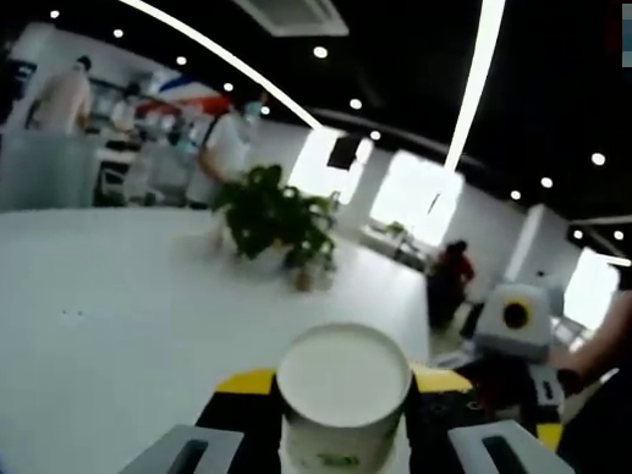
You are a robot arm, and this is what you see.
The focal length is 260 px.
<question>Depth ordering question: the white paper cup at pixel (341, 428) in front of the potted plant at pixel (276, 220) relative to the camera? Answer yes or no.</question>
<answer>Yes</answer>
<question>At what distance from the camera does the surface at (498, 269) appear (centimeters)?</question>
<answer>Roughly 408.2 cm</answer>
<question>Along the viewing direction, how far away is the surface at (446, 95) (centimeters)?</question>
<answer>Roughly 280.6 cm</answer>
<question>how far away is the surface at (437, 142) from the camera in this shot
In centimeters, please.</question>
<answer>Roughly 412.5 cm</answer>
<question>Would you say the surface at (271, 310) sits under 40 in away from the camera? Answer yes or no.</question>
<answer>Yes</answer>
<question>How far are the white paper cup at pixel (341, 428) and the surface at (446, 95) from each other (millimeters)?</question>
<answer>Roughly 3791 mm</answer>
